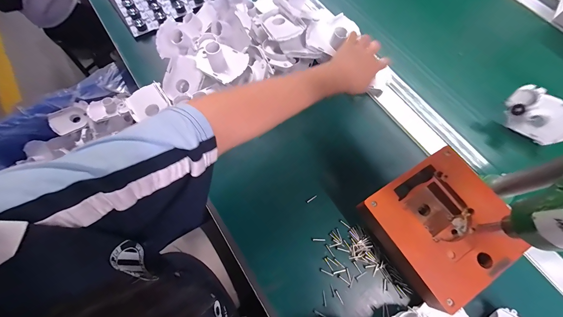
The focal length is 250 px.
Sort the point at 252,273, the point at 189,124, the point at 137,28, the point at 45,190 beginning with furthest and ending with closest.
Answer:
the point at 137,28 > the point at 252,273 > the point at 189,124 > the point at 45,190

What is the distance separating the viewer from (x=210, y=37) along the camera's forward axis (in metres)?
0.431

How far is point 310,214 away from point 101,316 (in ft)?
0.899

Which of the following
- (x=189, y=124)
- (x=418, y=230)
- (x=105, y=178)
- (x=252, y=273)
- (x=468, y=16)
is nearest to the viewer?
(x=105, y=178)

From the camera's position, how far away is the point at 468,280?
0.282 metres

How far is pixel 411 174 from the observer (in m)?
0.332

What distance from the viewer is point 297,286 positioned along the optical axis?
0.346 m

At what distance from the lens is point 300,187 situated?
38.7 centimetres

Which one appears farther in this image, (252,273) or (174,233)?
(252,273)

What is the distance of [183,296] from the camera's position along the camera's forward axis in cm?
21.2

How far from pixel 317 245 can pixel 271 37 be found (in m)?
0.349

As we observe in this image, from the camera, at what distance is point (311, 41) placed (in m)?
0.434

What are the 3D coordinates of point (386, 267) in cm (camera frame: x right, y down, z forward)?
(14.9, 15.6, 35.0)

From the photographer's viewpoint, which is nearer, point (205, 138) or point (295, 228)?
point (205, 138)

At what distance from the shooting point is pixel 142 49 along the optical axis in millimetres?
507

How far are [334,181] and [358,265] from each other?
12.6 centimetres

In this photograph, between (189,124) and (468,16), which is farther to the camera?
(468,16)

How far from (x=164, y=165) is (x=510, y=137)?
0.572 metres

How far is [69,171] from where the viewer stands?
7.03 inches

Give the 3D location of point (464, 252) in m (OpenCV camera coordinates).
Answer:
(0.218, 0.112, 0.293)

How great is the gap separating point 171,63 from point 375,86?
36.9 centimetres

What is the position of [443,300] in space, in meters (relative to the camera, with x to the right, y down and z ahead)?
(0.184, 0.161, 0.280)

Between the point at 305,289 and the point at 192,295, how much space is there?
178mm
